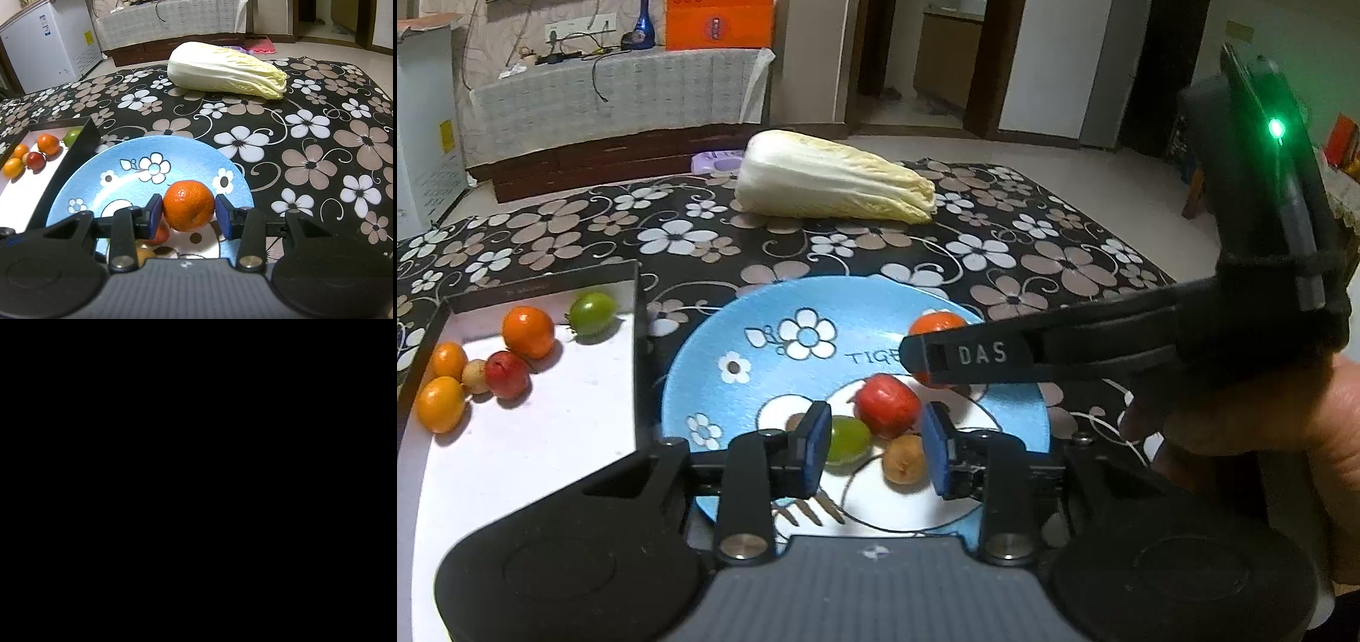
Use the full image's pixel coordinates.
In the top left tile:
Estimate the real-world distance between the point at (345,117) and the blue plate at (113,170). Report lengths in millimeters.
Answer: 349 millimeters
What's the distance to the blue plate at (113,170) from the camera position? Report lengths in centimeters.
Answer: 25.0 centimeters
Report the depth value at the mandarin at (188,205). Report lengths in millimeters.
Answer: 132 millimeters
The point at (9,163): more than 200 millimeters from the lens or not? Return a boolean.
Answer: true
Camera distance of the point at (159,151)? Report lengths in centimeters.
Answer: 25.5 centimeters
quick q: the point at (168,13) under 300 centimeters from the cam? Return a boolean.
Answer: true
